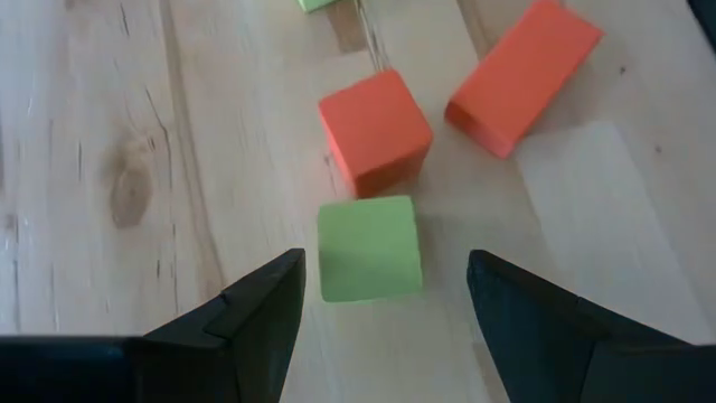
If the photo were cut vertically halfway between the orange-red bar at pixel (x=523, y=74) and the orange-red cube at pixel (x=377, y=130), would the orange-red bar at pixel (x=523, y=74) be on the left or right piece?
right
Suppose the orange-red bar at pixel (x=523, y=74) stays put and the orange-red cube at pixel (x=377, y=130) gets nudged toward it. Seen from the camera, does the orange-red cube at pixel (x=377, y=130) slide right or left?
right
